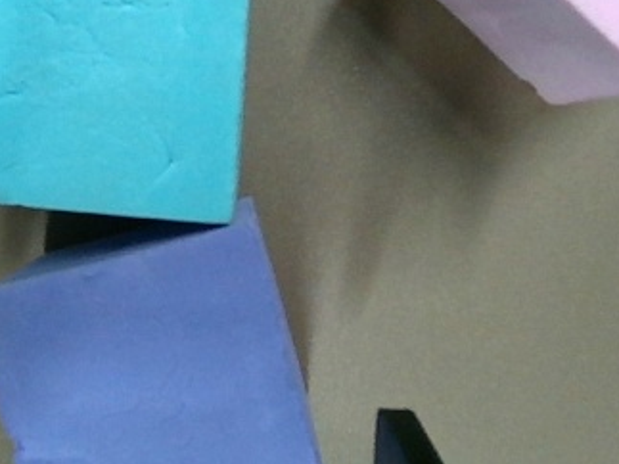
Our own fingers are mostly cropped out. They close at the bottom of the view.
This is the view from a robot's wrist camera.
Operator: Sideways distance, fingertips to the light blue block at [89, 62]?
Robot: About 1.2 centimetres to the left.
Operator: If I'm the end effector, what's the offset to the purple block at [152, 397] from my fingertips?
Robot: 0.0 centimetres to the left, 1.8 centimetres up and 1.7 centimetres back from the fingertips.
Operator: Would you say the end effector should go up or down, in its camera view, to point directly at the light blue block at [89, 62]?
Robot: That's a move up.
